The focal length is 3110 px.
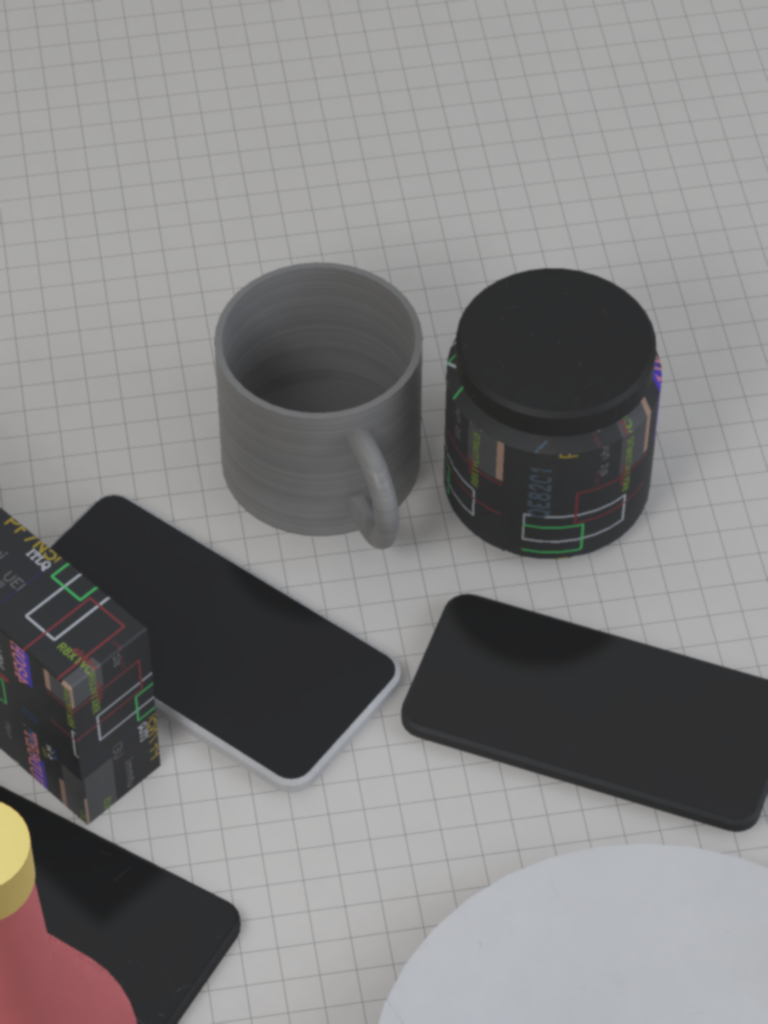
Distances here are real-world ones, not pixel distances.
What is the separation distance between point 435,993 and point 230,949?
0.272 feet

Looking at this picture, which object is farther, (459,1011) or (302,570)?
(302,570)

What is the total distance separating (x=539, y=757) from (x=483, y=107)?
14.55 inches

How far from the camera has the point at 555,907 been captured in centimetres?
117.1

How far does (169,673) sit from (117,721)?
7.0 centimetres

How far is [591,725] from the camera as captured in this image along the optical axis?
1.23 meters

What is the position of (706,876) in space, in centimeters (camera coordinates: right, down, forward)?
(12.2, 13.8, 117.7)

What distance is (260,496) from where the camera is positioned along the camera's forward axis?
1.29 meters

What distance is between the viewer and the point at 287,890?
119.2 cm

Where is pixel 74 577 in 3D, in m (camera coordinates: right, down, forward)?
(-0.116, 0.025, 1.168)

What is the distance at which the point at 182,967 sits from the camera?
3.810 ft

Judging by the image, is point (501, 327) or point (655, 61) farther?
point (655, 61)

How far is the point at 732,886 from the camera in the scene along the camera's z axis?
3.853 ft

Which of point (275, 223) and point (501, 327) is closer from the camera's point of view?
point (501, 327)

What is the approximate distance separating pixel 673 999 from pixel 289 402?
326 millimetres

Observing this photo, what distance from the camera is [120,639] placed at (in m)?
1.15

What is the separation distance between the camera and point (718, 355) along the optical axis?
4.462 feet

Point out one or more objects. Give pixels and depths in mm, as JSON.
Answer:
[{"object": "jar", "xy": [551, 413], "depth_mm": 1217}, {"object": "phone", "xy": [594, 711], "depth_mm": 1233}]
